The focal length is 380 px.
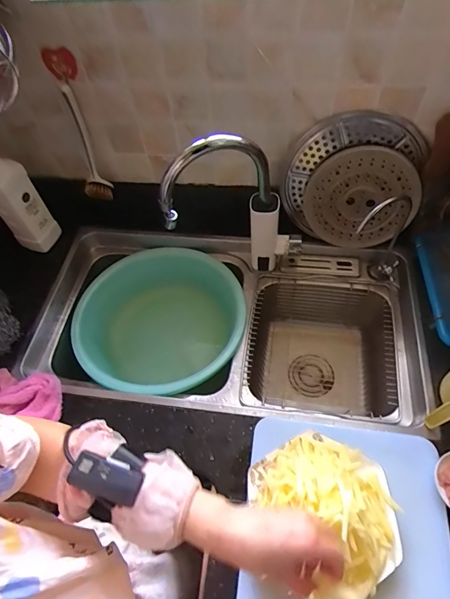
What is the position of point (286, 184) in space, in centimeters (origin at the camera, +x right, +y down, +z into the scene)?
(13.2, -24.7, 81.3)

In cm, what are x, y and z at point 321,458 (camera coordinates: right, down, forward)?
(14.3, 23.6, 56.0)

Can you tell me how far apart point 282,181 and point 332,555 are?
67.2cm

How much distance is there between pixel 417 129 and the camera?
0.69 meters

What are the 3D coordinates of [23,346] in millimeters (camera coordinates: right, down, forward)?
(-412, 97, 769)

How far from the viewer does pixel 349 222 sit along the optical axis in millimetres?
827

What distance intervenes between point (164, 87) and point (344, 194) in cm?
40.9

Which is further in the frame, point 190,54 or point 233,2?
point 190,54

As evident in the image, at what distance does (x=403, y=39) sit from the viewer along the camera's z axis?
1.898 ft

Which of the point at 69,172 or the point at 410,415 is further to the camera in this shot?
the point at 69,172

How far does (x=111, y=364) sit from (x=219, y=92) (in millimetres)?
694

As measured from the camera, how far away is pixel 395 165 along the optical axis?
723mm

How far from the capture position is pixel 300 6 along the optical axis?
57.1 cm

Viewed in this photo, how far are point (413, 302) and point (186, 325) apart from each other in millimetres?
563

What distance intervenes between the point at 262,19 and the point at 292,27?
1.92 inches

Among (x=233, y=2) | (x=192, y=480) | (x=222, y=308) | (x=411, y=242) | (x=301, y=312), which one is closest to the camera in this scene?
(x=192, y=480)

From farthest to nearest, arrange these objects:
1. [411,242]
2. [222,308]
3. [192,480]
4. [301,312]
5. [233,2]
1. [222,308]
2. [301,312]
3. [411,242]
4. [233,2]
5. [192,480]

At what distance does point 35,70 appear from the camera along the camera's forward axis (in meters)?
0.64

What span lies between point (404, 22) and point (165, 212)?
0.46m

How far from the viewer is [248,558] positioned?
38.2 cm

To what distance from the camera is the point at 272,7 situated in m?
0.58

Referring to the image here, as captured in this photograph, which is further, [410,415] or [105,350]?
[105,350]

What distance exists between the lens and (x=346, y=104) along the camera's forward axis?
0.67 m
